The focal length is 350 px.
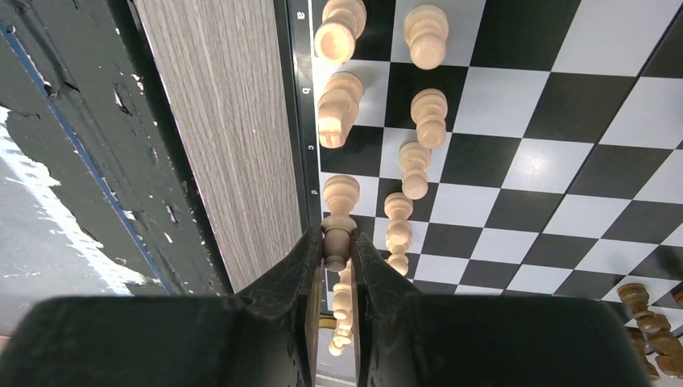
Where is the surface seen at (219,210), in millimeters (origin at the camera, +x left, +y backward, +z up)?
(90, -252, -12)

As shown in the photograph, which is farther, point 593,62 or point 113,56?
point 113,56

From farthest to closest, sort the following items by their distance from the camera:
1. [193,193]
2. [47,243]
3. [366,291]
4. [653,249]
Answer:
[47,243] > [193,193] > [653,249] > [366,291]

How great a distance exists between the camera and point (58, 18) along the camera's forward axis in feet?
0.537

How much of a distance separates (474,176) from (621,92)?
0.221 ft

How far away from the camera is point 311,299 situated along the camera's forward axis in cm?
8.5

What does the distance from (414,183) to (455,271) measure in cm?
10.4

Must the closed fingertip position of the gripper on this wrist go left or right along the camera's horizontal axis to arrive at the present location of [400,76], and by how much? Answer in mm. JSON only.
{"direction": "right", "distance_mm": 27}

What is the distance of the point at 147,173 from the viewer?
0.767 feet

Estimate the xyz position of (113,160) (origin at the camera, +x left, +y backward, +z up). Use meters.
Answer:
(0.153, -0.229, 0.022)

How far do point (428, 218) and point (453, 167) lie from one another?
1.56 inches

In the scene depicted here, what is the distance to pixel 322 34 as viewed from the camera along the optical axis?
108 millimetres

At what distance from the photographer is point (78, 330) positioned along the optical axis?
3.2cm

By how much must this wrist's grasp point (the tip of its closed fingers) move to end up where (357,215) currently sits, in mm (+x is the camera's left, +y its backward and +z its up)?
(-11, -60, 4)

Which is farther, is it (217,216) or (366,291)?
(217,216)

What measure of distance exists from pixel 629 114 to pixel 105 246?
37.1cm

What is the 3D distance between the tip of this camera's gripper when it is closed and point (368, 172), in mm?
48

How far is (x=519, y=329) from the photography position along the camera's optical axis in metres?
0.032

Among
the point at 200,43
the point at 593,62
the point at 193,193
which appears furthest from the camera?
the point at 193,193

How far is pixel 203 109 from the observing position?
0.626ft

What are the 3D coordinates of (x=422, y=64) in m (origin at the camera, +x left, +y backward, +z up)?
(-0.026, -0.114, 0.043)

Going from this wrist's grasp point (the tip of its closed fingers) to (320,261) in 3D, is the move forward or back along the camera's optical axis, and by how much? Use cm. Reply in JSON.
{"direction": "back", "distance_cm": 3.0}

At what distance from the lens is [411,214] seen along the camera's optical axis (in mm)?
202

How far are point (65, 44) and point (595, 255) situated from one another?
0.313m

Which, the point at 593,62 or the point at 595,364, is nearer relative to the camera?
the point at 595,364

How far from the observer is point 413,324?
36mm

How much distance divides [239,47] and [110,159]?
0.132 meters
